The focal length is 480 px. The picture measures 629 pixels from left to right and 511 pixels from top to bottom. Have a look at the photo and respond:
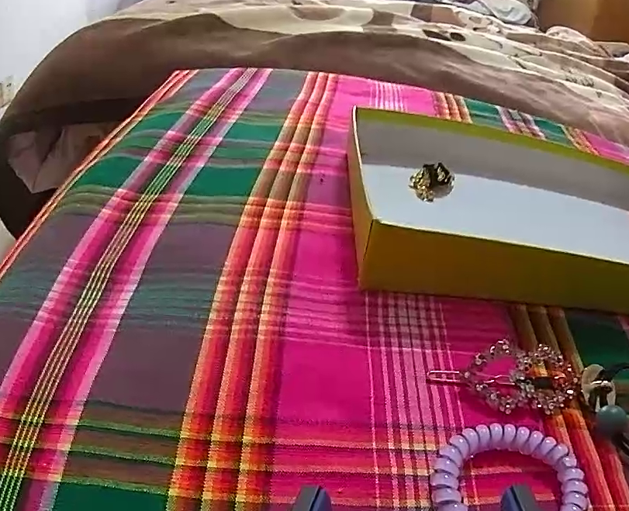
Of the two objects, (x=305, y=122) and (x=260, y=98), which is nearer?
(x=305, y=122)

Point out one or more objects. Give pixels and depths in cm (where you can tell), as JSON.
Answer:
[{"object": "rhinestone clip", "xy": [515, 378], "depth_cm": 16.1}, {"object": "yellow-green tray", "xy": [550, 284], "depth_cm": 19.7}, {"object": "purple coil band", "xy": [444, 493]}, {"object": "plaid cloth", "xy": [115, 374], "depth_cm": 15.8}]

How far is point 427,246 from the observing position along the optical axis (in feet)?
0.613

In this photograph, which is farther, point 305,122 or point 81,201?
point 305,122

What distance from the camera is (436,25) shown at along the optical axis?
43.77 inches

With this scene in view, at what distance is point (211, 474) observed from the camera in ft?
0.428

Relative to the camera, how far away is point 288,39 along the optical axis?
0.774 meters

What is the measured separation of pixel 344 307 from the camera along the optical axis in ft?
0.636

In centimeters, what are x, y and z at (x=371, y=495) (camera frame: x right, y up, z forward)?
(1.5, -7.1, 12.8)

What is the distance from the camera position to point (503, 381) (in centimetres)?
16.2

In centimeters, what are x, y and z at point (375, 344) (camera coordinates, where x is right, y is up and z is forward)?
(2.3, -3.4, 17.8)

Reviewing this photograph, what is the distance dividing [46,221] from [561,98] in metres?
0.923

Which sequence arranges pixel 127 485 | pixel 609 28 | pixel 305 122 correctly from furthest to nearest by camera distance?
1. pixel 609 28
2. pixel 305 122
3. pixel 127 485

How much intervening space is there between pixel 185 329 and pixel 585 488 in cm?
15.5

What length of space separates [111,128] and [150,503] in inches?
30.54

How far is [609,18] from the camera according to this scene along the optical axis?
5.914ft

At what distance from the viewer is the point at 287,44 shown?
761 millimetres
